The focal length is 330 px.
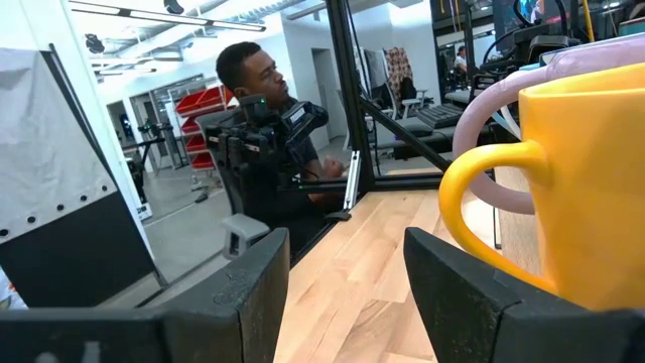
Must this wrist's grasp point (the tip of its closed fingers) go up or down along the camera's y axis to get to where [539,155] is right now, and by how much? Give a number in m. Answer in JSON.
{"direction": "up", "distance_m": 0.028}

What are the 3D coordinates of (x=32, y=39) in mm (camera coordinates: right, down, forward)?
(-1869, -944, 2136)

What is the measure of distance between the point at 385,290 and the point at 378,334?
0.259 ft

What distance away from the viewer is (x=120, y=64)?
4655 mm

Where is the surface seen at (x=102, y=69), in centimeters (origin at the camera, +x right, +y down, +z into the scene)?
(-303.8, -161.4, 457.2)

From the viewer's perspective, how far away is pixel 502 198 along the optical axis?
202 mm

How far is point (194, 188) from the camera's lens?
14.767ft

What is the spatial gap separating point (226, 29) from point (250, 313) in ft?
18.345

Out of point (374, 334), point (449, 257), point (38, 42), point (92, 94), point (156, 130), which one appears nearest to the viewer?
point (449, 257)

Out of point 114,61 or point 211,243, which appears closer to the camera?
point 211,243

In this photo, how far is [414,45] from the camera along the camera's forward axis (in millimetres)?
5110

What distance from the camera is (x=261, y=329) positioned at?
0.236 feet

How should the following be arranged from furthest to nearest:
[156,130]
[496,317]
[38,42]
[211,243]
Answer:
[156,130]
[211,243]
[38,42]
[496,317]

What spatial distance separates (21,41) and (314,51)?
4047 millimetres

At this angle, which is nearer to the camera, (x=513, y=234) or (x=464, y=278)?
(x=464, y=278)

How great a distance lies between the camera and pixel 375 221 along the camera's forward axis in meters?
0.646

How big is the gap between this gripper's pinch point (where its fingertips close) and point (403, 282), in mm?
363

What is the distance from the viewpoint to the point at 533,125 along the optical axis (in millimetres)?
109

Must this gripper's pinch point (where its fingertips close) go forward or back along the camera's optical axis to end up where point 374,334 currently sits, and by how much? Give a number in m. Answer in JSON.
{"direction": "forward", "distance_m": 0.250}

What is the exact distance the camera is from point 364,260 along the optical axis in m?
0.514

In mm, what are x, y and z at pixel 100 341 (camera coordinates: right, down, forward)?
(-24, 17, 36)

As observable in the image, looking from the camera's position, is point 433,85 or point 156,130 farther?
point 433,85

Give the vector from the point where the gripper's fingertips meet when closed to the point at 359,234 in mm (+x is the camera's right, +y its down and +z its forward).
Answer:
(62, 73, 497)

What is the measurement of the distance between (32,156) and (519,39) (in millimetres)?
2468

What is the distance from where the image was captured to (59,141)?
2057 mm

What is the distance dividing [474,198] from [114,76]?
540.1 centimetres

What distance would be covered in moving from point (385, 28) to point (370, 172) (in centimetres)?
511.8
